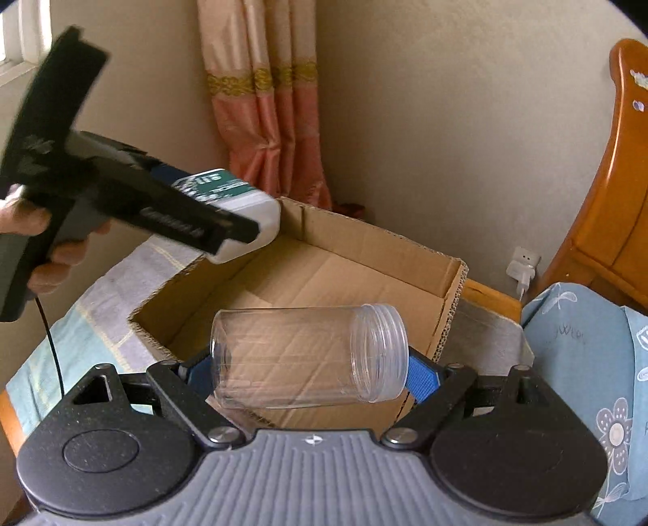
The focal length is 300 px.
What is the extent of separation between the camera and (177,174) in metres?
0.235

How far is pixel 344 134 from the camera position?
0.845m

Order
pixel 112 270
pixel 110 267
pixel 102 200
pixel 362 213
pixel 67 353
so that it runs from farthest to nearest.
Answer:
pixel 362 213 → pixel 110 267 → pixel 112 270 → pixel 67 353 → pixel 102 200

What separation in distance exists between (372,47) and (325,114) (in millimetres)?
269

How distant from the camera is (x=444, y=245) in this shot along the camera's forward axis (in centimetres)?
90.4

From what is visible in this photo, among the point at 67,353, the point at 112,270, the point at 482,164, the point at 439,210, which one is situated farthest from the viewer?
the point at 439,210

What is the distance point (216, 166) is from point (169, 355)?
650mm

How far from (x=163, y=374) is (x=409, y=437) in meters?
0.072

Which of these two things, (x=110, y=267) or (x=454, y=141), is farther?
(x=454, y=141)

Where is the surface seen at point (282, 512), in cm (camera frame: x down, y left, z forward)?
(3.7, 0.5, 3.6)

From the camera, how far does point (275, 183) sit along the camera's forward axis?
693 millimetres

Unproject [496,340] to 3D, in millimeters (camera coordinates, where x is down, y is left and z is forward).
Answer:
(77, -223, 313)

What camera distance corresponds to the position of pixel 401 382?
12.0cm

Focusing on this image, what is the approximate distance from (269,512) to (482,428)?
0.047 m

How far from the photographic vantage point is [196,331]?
31.1 cm

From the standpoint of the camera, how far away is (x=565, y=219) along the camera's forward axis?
1.943 feet

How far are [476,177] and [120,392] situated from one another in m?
0.862

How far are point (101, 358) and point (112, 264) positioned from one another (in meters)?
0.382

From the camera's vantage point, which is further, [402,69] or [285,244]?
[402,69]

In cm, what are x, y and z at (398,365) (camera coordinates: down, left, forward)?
(3.7, -3.6, 12.0)

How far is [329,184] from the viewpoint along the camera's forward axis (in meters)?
1.000

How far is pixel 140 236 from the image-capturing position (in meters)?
0.633

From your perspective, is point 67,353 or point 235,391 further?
point 67,353
